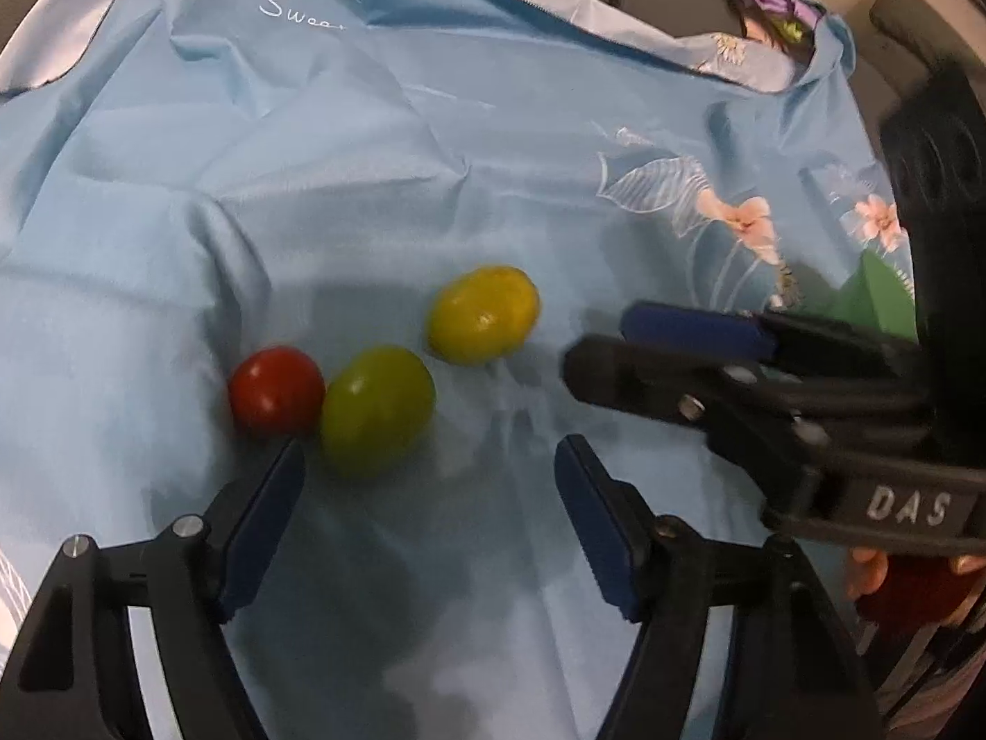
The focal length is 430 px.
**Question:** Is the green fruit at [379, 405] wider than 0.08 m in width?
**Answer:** No

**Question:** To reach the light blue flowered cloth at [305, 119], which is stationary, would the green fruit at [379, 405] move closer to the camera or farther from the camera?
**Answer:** Farther

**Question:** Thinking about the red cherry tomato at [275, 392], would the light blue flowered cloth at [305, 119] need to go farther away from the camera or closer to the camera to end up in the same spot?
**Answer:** Closer

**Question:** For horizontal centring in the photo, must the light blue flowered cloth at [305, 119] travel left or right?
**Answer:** Right

